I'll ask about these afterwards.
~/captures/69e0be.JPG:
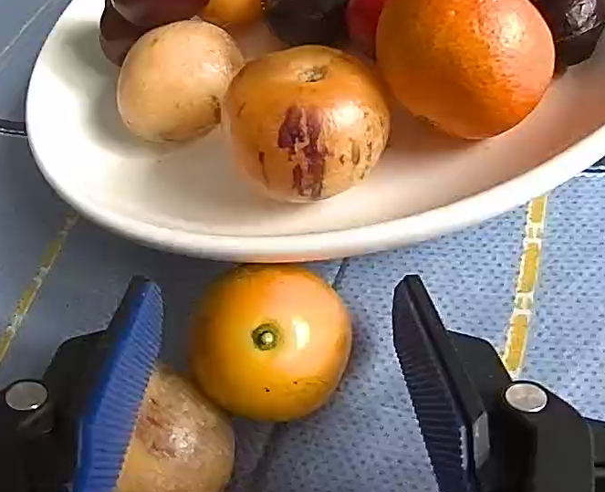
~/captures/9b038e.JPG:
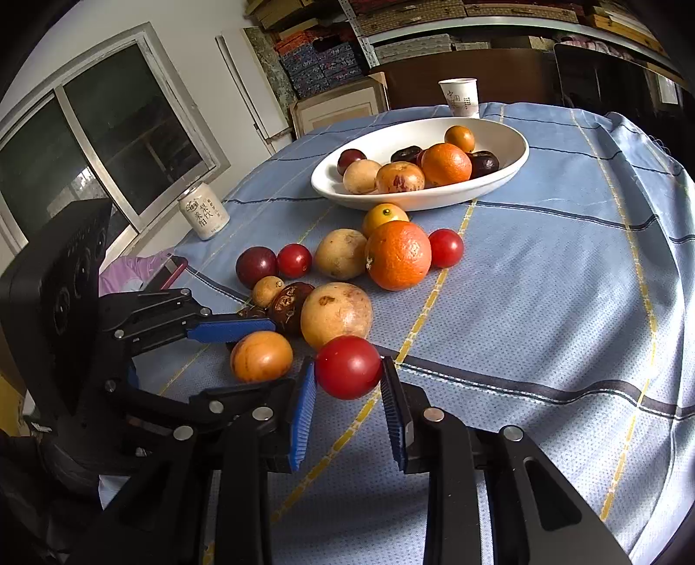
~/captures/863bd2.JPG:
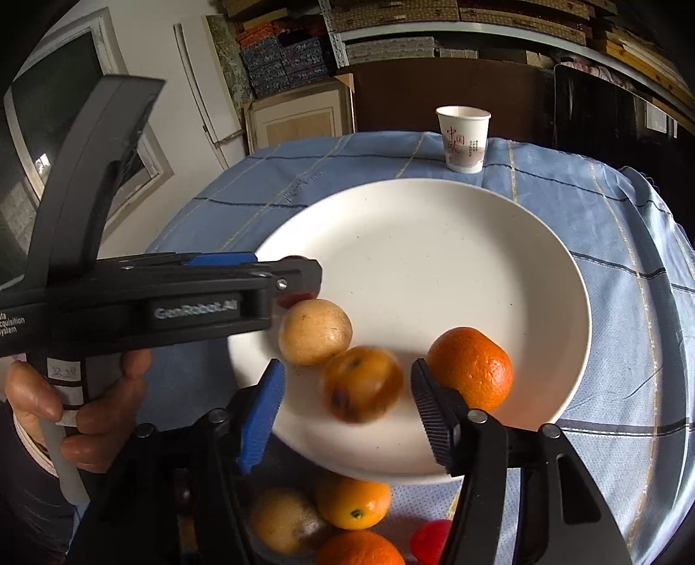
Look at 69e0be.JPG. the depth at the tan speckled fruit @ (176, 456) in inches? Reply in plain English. About 4.5in.
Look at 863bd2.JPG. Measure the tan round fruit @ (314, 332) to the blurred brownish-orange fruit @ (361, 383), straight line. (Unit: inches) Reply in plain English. Best guess: 1.9in.
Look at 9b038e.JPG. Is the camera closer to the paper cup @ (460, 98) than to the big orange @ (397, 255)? no
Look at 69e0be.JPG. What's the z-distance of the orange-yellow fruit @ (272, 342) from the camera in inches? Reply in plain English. Close to 4.4in.
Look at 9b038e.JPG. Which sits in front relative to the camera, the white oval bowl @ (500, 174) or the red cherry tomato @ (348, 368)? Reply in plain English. The red cherry tomato is nearer the lens.
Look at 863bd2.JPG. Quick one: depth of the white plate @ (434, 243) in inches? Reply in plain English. The white plate @ (434, 243) sits about 9.0in away.
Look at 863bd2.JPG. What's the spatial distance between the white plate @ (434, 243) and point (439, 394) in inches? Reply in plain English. I get 6.7in.
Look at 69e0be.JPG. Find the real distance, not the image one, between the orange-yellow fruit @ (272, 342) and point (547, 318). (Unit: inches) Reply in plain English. Best guess: 2.7in.
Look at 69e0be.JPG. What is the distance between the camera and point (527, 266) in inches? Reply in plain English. 5.4in or so.
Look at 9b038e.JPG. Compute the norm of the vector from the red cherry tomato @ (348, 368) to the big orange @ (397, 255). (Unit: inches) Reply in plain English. My estimate is 3.0in.
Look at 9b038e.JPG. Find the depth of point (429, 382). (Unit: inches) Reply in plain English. Approximately 5.3in.
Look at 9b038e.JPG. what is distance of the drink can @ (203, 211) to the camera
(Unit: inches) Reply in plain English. About 14.4in.
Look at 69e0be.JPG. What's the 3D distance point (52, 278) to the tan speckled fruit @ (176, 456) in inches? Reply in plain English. My estimate is 4.0in.
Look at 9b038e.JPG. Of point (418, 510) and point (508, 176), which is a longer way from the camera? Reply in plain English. point (508, 176)
